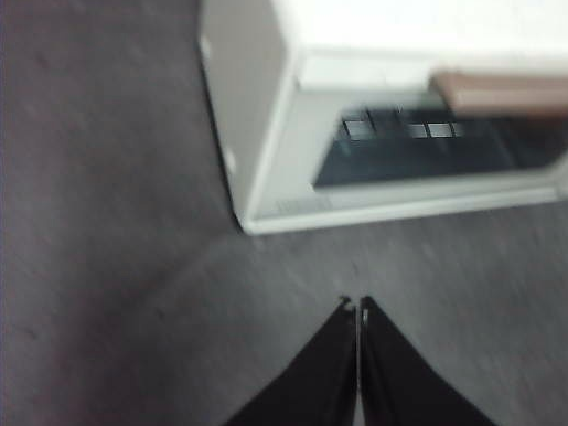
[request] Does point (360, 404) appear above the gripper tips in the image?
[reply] No.
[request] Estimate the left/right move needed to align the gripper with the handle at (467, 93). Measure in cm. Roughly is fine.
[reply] My estimate is 5 centimetres to the right.
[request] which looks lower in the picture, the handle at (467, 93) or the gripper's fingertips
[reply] In the picture, the gripper's fingertips appear lower than the handle at (467, 93).
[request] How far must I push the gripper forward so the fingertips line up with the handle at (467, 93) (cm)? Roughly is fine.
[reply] Around 15 centimetres to go.
